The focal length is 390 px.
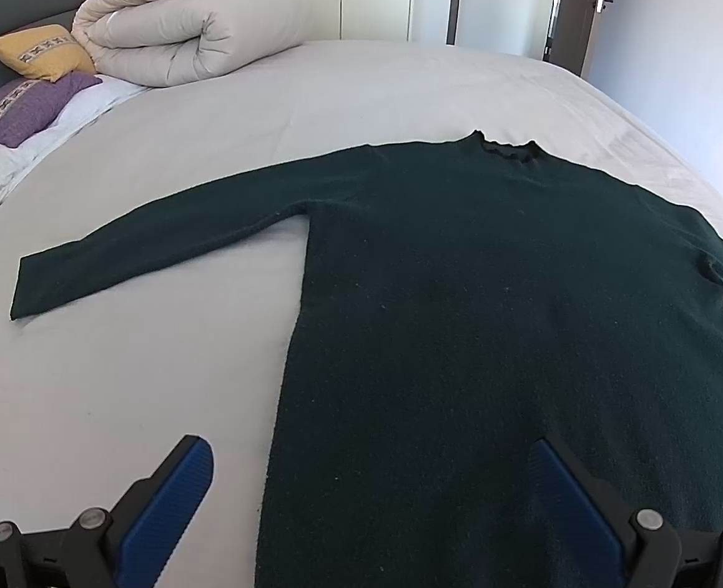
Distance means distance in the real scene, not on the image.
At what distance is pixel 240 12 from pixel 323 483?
1.07m

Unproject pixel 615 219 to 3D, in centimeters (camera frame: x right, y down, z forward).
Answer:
(28.4, -8.8, 35.3)

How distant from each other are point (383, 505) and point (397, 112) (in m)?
0.55

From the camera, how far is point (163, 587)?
13.9cm

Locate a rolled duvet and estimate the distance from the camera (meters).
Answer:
(194, 34), 0.763 meters

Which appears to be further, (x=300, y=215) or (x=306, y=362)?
(x=300, y=215)

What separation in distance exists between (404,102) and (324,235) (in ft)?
1.31

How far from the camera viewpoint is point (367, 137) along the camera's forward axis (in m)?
0.48

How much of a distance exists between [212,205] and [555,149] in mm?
475

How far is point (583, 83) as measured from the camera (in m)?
0.86

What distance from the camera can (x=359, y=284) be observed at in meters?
0.29

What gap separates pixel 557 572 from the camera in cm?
13.8

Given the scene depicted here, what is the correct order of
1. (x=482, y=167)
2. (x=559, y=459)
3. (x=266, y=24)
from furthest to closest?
(x=266, y=24)
(x=482, y=167)
(x=559, y=459)

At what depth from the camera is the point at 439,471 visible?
0.18 m

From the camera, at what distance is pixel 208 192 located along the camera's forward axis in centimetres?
38.9

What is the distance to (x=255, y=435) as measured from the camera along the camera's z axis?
21.0cm

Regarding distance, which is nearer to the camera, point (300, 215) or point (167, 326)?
point (167, 326)

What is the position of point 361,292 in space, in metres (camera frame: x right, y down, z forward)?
(0.000, -0.001, 0.282)
